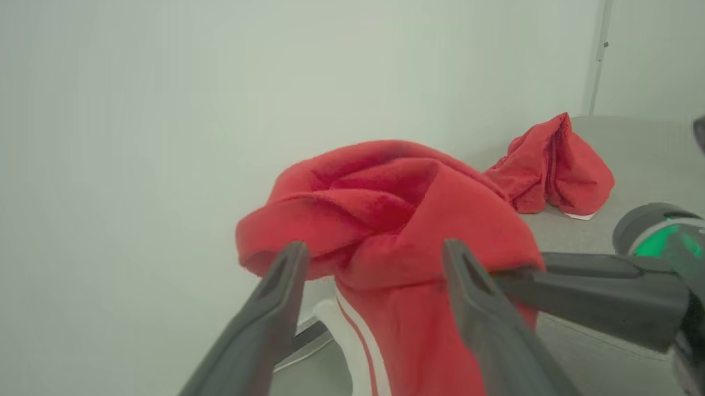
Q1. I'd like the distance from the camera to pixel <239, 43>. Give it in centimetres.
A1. About 54.7 centimetres.

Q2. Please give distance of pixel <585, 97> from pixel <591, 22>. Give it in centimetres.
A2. About 31.7 centimetres.

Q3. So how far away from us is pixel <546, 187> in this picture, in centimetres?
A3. About 49.6 centimetres.

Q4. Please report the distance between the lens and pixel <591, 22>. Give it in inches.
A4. About 54.3 inches.

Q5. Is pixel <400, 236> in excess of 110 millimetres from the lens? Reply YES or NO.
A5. YES.

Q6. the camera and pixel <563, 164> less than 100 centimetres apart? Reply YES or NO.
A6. YES.

